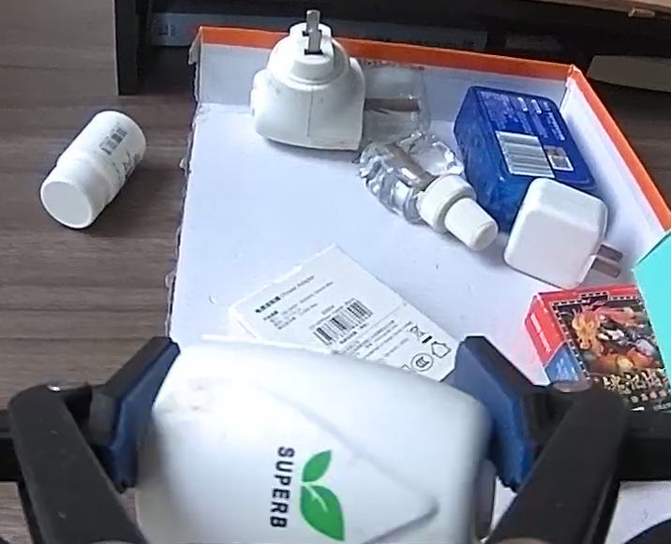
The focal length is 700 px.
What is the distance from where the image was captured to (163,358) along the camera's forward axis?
12.2 cm

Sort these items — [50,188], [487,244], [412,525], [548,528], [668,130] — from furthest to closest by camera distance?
1. [668,130]
2. [487,244]
3. [50,188]
4. [412,525]
5. [548,528]

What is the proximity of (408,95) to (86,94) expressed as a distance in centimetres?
19.0

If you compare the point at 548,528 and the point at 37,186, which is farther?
the point at 37,186

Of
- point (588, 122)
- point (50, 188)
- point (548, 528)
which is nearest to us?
point (548, 528)

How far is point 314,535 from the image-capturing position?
101mm

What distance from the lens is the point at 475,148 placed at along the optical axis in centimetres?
36.3

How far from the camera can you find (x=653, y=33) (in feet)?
1.37

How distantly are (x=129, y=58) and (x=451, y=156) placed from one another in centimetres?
19.0

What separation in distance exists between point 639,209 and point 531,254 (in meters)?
0.07

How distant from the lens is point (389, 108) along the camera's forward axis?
0.37 metres

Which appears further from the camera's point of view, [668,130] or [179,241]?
[668,130]

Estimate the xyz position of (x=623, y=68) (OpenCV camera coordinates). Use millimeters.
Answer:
(214, -145, 469)

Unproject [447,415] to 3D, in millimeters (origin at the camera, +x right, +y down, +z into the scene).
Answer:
(18, 24, 113)

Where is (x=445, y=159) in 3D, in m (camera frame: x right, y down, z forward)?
(0.057, -0.057, 0.354)

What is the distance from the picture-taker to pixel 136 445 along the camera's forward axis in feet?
0.35

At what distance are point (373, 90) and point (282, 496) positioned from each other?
304 mm

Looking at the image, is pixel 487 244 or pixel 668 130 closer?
pixel 487 244

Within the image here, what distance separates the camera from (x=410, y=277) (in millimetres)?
319

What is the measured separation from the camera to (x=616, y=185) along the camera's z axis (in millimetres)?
348

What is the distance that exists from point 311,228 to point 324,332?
0.288 ft

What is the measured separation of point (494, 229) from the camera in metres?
0.32

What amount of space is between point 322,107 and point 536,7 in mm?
161
